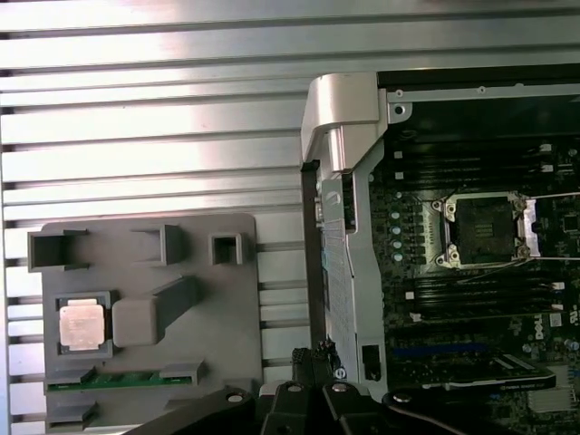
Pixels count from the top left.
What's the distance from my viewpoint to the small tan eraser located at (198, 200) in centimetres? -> can't see any small tan eraser
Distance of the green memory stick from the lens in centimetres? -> roughly 34.6 centimetres
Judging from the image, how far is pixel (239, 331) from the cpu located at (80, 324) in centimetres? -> roughly 15.4 centimetres
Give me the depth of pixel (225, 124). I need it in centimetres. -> roughly 37.6 centimetres
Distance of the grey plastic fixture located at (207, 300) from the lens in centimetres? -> roughly 36.6 centimetres
